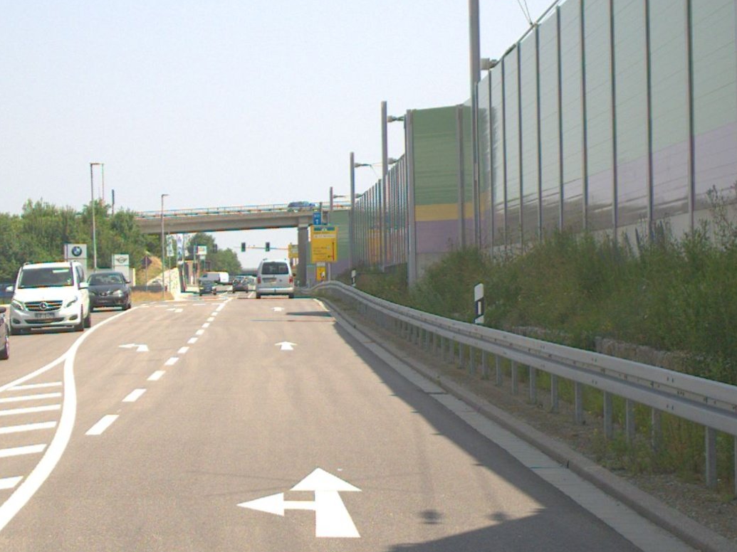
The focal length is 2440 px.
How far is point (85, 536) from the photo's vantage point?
45.3ft

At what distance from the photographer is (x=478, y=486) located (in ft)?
56.8

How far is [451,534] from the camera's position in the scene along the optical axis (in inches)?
555

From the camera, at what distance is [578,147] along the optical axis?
160 feet

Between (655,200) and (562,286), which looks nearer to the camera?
(655,200)

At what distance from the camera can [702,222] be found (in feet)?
115

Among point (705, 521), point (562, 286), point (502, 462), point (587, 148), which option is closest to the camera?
point (705, 521)

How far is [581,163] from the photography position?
1918 inches

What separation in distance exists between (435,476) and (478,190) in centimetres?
5839

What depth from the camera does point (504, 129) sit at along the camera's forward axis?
67.6 meters

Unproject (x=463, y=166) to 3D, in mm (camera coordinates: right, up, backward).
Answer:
(3001, 3403, -76840)

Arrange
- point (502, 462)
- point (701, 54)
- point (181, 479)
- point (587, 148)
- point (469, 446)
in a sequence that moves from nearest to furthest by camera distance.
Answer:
1. point (181, 479)
2. point (502, 462)
3. point (469, 446)
4. point (701, 54)
5. point (587, 148)

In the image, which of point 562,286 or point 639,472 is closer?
point 639,472

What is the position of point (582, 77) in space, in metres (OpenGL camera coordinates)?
(4.27, 3.93, -48.77)

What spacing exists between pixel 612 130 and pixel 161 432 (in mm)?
23534

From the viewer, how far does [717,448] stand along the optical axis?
58.8ft

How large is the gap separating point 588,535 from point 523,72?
4630 cm

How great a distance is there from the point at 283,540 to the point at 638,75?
28.4 meters

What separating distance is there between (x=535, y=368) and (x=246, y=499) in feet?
44.1

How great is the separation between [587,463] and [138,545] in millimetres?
6685

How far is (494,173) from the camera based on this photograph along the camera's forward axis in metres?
70.8

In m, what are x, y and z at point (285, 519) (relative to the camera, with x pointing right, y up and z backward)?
(-0.51, -1.49, -14.94)

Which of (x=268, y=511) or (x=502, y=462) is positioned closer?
(x=268, y=511)
